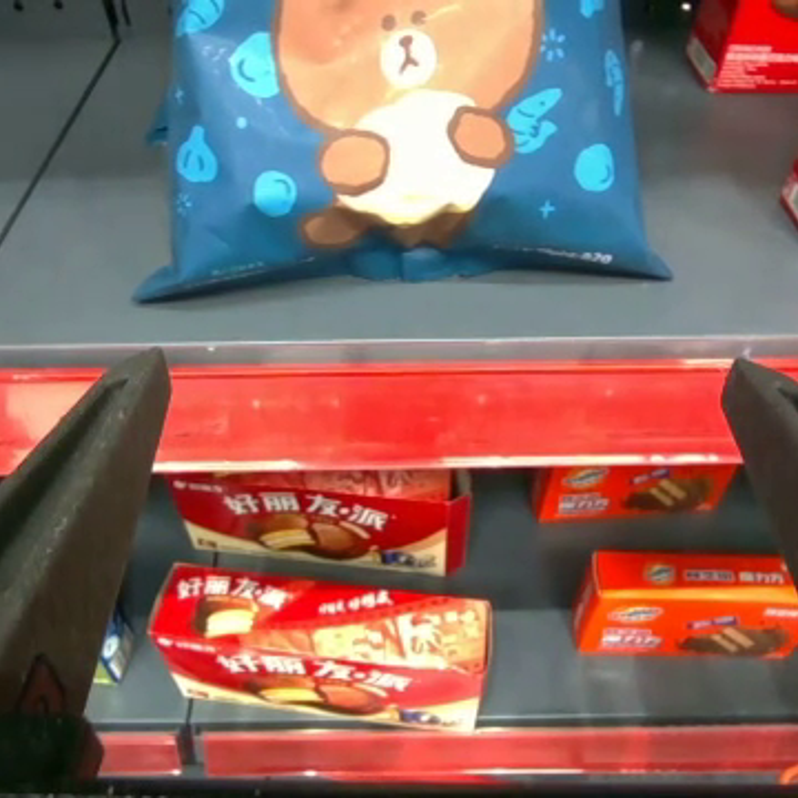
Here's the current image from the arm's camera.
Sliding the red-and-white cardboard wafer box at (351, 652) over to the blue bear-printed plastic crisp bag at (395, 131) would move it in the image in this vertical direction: up.
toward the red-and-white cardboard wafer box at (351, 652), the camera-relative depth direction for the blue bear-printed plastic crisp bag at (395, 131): farther
